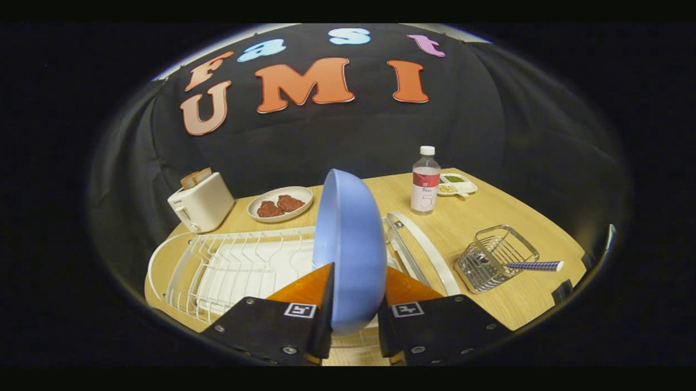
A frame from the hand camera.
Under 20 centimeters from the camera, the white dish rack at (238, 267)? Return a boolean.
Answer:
false
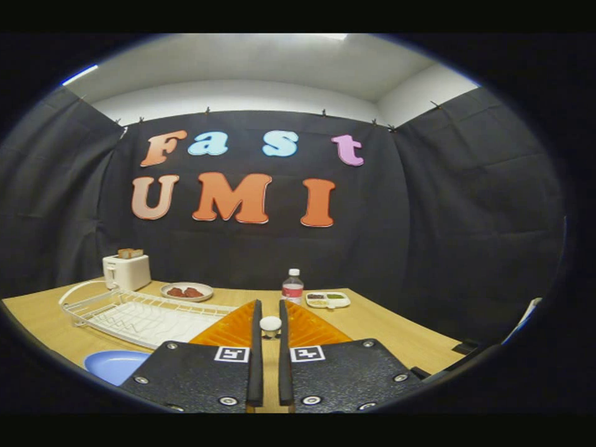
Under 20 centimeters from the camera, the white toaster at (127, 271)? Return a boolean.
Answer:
false
